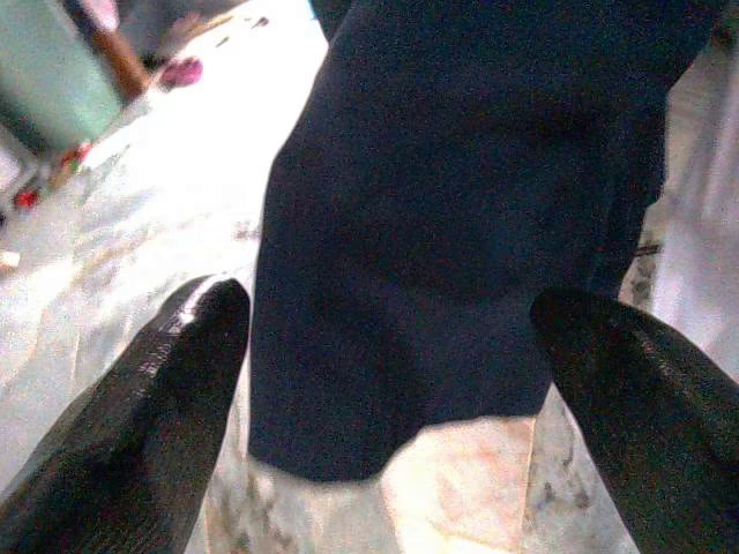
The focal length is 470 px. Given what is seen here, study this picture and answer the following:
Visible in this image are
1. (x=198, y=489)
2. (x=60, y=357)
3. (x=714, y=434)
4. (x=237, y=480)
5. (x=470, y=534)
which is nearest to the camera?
(x=714, y=434)

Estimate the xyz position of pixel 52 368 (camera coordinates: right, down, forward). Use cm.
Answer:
(-73.3, 20.8, 106.6)

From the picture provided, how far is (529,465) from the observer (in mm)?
741

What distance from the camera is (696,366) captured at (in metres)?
0.065

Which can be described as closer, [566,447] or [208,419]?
[208,419]

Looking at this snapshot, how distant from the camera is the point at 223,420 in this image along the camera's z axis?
0.090 meters

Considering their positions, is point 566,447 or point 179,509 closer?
point 179,509

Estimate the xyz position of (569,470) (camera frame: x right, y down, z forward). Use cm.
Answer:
(30.6, 30.0, 72.5)

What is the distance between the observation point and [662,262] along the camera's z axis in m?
0.894

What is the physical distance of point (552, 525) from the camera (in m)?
0.688

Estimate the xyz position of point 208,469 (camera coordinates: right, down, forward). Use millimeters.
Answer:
(-29, 34, 83)

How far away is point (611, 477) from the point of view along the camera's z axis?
0.076 metres

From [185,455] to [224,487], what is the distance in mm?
856

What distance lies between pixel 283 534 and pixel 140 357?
0.809m

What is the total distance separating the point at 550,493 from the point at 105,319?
3.381ft

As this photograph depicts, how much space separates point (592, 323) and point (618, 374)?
0.010 m

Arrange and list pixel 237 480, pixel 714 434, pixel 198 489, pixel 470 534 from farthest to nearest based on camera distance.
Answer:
1. pixel 237 480
2. pixel 470 534
3. pixel 198 489
4. pixel 714 434

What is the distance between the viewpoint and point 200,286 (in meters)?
0.095

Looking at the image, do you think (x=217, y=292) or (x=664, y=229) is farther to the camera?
(x=664, y=229)

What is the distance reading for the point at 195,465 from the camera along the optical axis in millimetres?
76

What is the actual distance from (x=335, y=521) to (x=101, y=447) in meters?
0.790

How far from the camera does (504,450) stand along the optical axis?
0.760 meters

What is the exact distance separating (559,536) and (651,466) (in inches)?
29.23
